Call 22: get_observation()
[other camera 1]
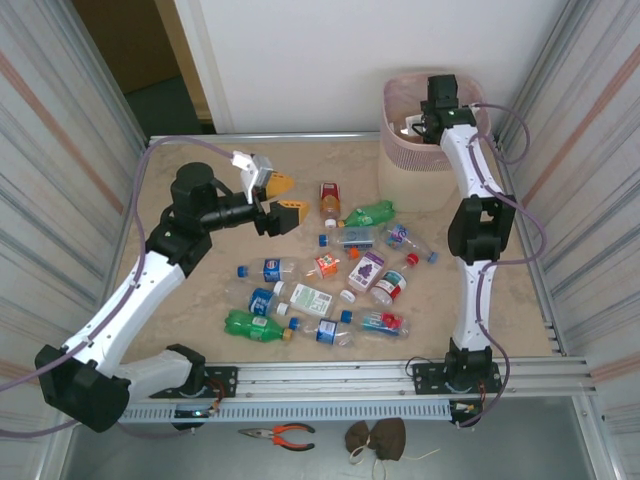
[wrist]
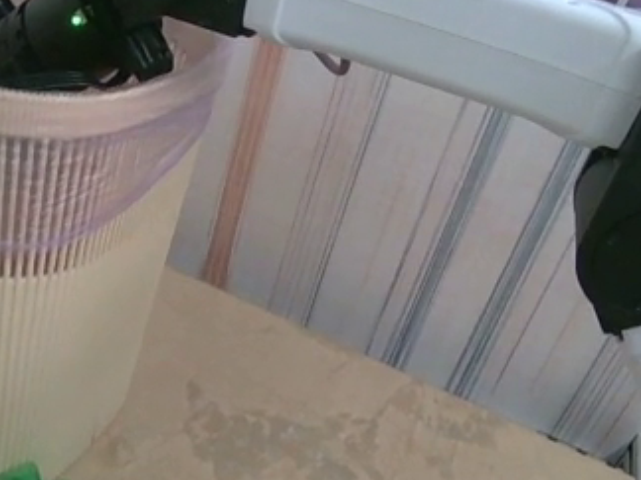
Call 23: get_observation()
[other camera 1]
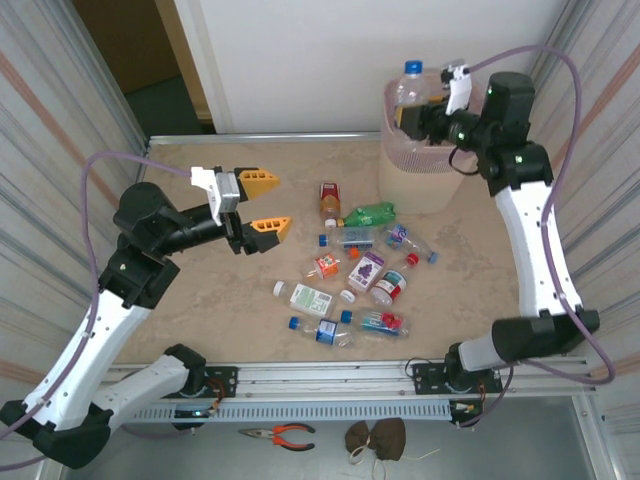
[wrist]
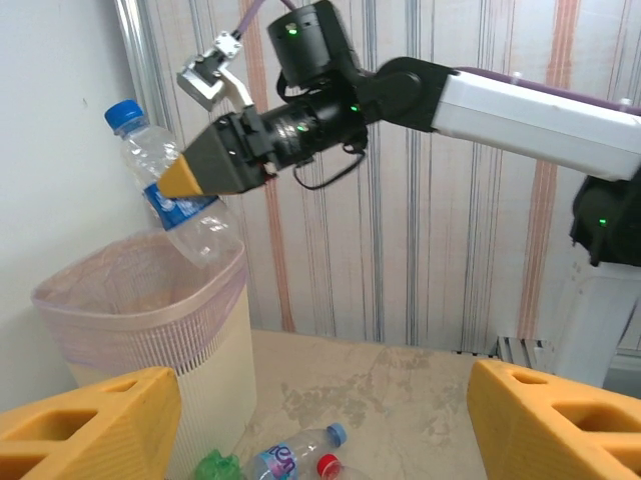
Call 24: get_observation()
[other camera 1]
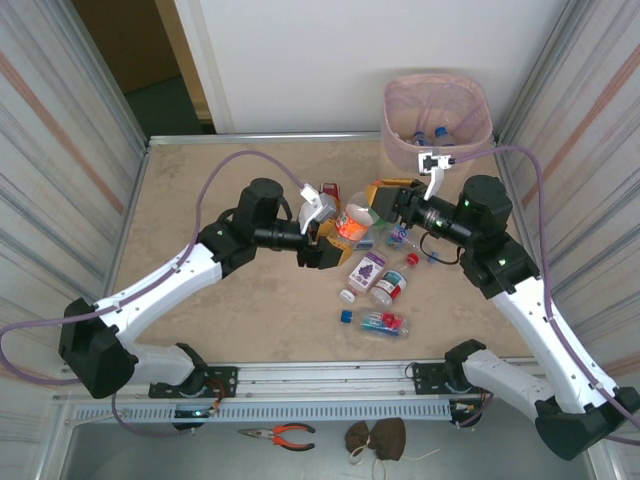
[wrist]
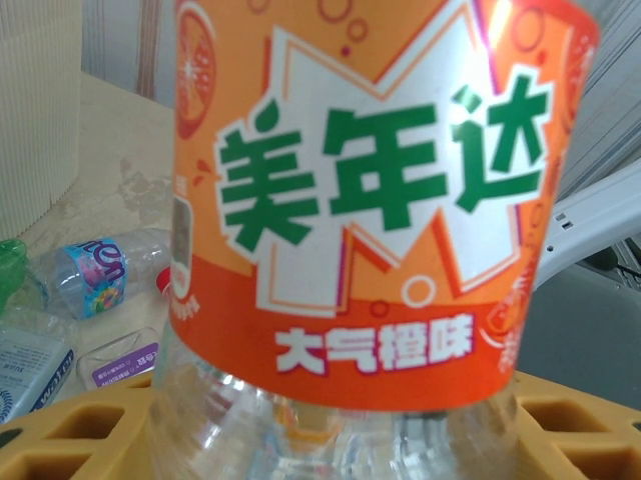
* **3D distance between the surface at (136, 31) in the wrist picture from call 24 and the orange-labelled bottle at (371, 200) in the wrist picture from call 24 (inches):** 28
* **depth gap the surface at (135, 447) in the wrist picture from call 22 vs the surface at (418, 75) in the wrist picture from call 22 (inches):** 8
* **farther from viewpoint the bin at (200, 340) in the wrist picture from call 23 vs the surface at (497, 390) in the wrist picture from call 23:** bin at (200, 340) in the wrist picture from call 23
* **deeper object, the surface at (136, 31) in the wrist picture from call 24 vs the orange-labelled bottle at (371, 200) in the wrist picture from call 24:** surface at (136, 31) in the wrist picture from call 24
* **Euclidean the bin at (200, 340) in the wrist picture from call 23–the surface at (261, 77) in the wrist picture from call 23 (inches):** 21
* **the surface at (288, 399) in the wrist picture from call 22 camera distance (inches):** 27
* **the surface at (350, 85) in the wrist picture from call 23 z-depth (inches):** 14
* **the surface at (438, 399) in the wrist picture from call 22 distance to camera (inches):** 29
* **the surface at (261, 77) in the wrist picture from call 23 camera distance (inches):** 30
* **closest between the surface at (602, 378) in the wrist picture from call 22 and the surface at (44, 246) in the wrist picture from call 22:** surface at (44, 246) in the wrist picture from call 22
